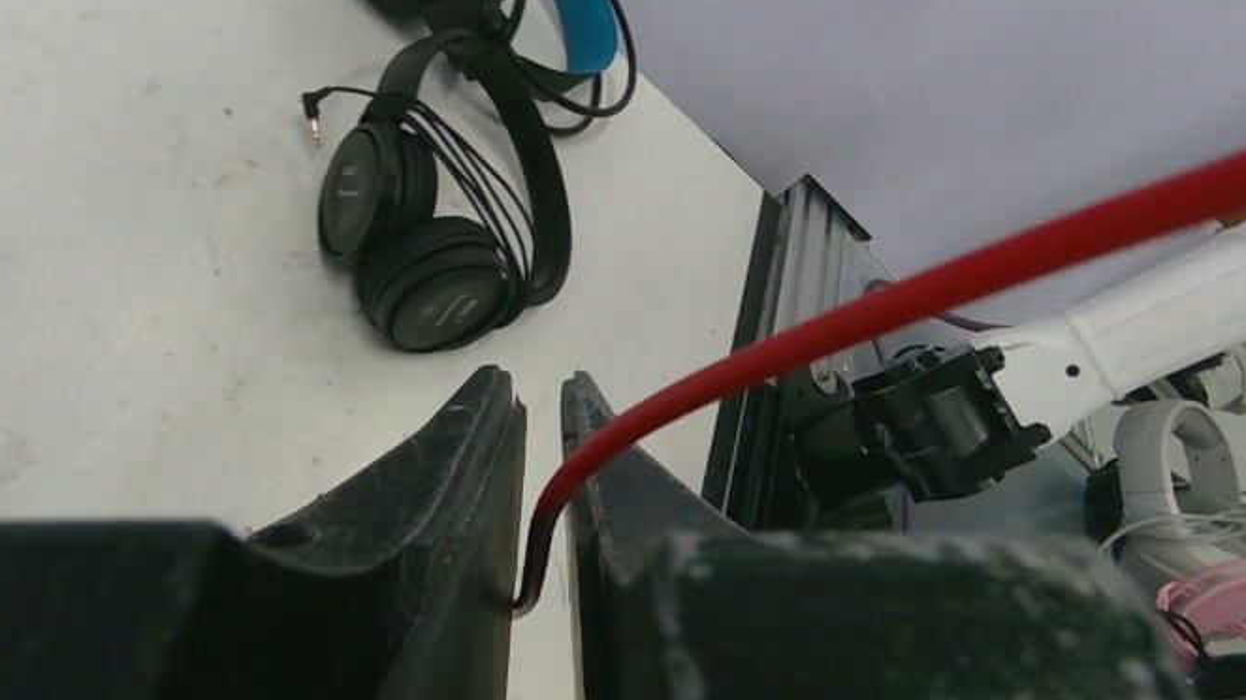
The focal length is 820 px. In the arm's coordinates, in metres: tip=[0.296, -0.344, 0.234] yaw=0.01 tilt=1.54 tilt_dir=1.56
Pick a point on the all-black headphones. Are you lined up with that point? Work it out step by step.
All-black headphones: at (454, 271)
Going straight down, the gripper lands at: (181, 631)
Offset right in the image ≈ 0.057 m
Offset up in the image ≈ 0.149 m
Image right, in the arm's axes = (cos(yaw), sin(yaw)) = (cos(0.01), sin(0.01)) = (1.000, 0.010)
Image up, in the arm's axes = (-sin(yaw), cos(yaw)) = (-0.010, 1.000)
Move = offset right * image right + offset up * image up = 0.057 * (1.000, 0.010) + 0.149 * (-0.010, 1.000) = (0.056, 0.150) m
Goal = tip + move = (0.296, -0.344) + (0.056, 0.150) = (0.352, -0.194) m
Length of the move = sqrt(0.056^2 + 0.150^2) = 0.160 m
Lined up (within 0.02 m)? 0.160 >= 0.02, so no
